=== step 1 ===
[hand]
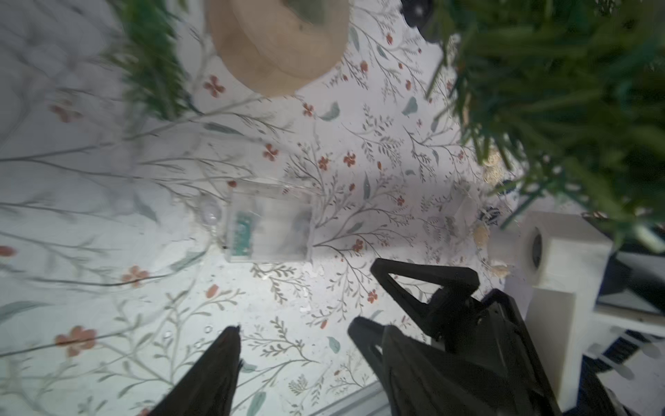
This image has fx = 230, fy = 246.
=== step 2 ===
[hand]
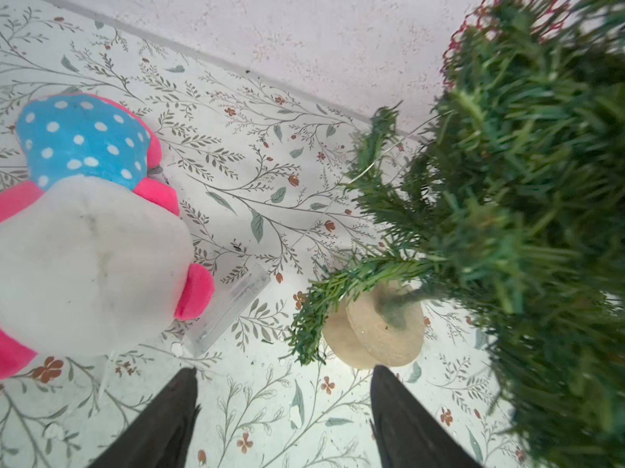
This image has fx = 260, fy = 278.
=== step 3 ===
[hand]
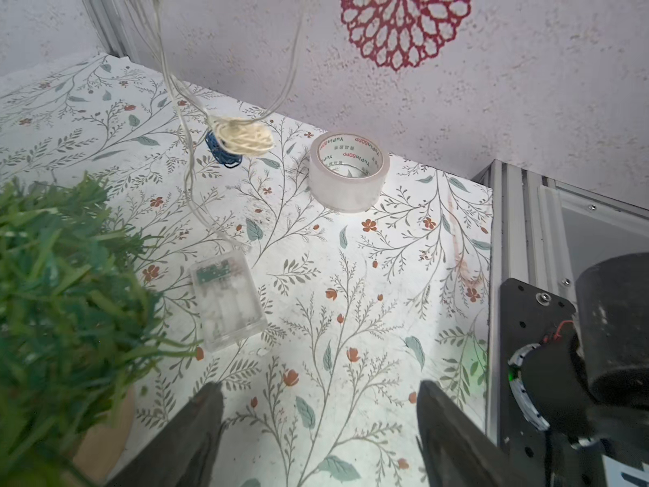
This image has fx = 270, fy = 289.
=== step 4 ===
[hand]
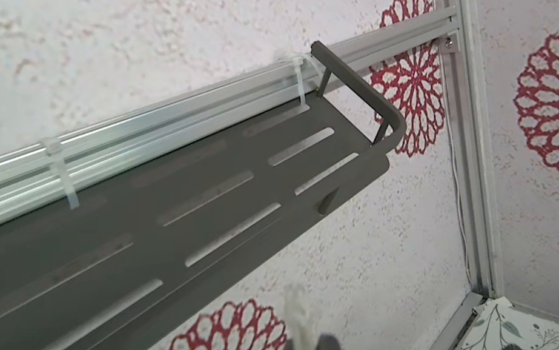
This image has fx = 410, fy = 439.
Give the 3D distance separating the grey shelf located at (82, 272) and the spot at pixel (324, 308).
280 millimetres.
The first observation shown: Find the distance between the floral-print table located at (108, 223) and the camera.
151 millimetres.
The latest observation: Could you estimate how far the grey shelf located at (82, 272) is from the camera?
220 millimetres.
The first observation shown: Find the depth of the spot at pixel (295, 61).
153 millimetres.
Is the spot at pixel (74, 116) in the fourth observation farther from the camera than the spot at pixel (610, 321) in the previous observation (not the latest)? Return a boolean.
True
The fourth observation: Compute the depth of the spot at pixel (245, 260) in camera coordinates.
245 millimetres.
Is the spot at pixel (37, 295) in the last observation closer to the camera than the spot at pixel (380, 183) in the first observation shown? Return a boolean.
True
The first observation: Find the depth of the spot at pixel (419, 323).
192 millimetres.
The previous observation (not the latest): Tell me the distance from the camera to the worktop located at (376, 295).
278 millimetres.
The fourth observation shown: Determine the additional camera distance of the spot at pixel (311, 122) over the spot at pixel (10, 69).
87 millimetres.
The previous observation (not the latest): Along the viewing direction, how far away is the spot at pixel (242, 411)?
210 millimetres.
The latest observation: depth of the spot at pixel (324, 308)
443 millimetres.
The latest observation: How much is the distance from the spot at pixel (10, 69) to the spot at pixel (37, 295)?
123 millimetres.
